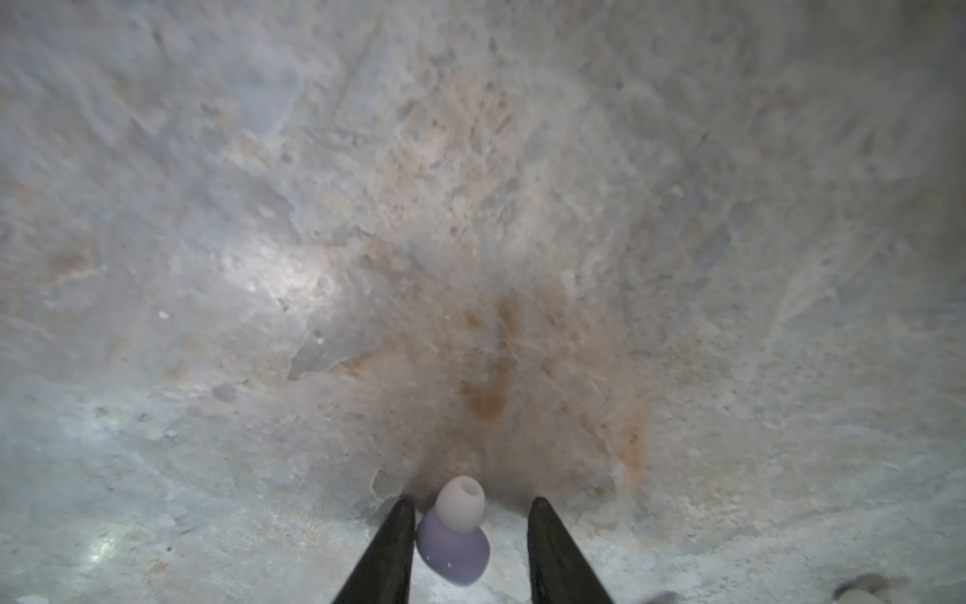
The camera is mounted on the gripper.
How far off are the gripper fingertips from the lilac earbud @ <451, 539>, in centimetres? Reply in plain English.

The lilac earbud @ <451, 539> is located 0.6 cm from the end effector's fingertips.

